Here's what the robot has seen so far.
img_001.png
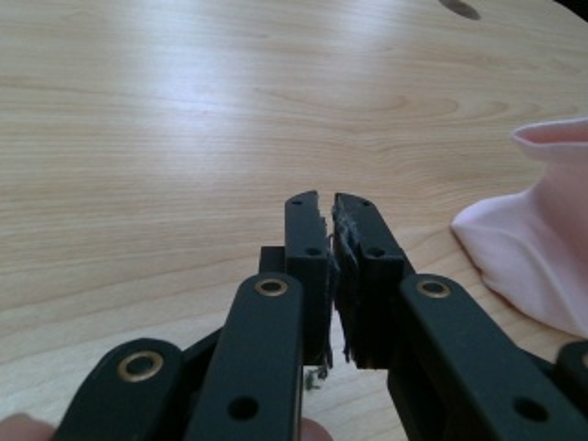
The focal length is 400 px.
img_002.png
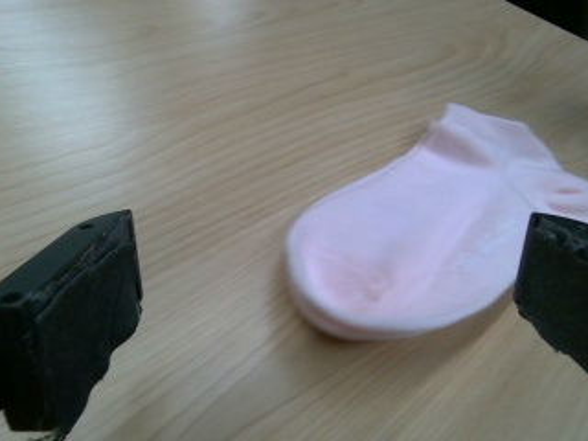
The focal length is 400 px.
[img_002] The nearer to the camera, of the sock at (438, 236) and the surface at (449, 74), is the sock at (438, 236).
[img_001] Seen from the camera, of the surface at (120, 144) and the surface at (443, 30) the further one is the surface at (443, 30).
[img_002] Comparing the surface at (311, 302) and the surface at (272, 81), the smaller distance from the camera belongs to the surface at (311, 302).
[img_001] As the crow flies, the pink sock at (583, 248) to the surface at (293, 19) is 219 mm.
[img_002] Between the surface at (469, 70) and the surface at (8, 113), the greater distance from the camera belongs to the surface at (469, 70).
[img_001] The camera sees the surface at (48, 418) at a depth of 94 mm.
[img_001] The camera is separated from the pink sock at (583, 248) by 166 mm.
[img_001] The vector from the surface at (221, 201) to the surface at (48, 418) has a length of 86 mm.
